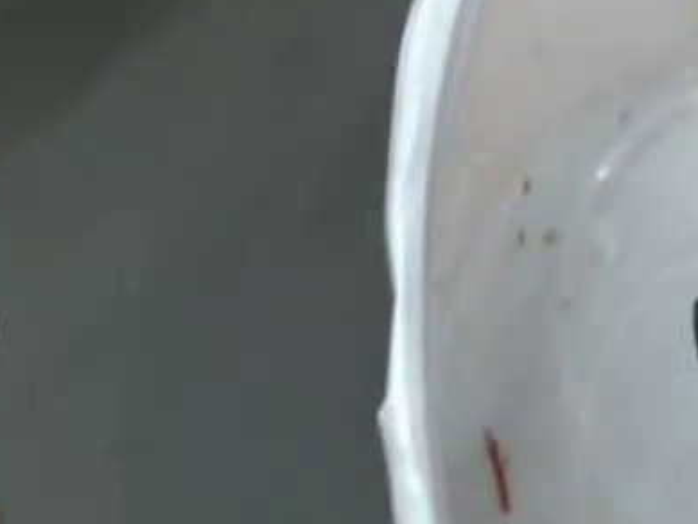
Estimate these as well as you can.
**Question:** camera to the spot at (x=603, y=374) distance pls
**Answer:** 0.215m

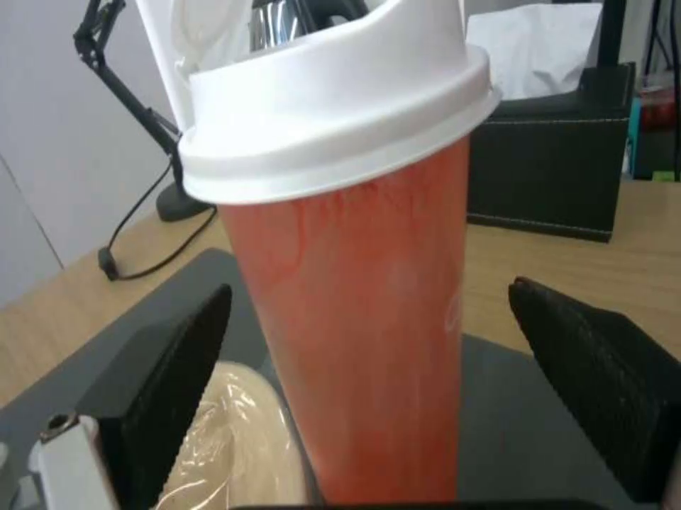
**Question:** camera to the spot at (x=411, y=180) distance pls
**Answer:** 0.073m

